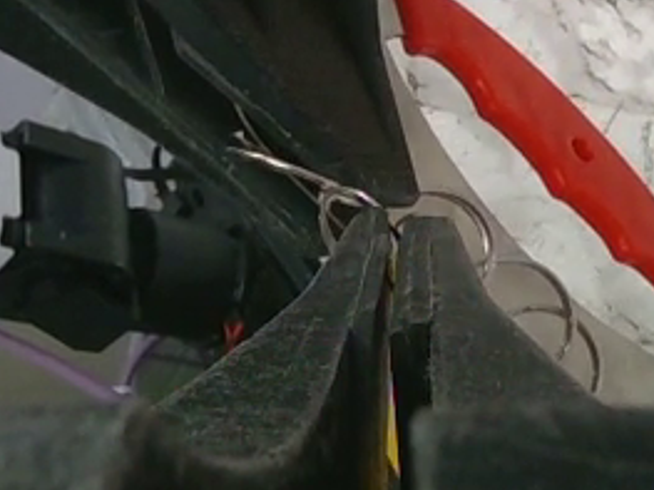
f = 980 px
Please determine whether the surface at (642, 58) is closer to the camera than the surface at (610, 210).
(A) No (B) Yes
A
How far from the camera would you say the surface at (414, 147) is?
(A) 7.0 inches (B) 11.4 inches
A
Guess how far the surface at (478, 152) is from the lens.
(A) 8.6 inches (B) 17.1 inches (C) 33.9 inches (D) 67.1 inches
B
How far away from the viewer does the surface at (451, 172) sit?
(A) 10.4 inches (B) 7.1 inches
B
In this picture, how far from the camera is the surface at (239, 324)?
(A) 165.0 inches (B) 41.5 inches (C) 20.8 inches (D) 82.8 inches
C
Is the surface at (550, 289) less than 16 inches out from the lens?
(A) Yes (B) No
A
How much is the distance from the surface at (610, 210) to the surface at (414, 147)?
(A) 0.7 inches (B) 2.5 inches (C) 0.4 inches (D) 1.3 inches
B
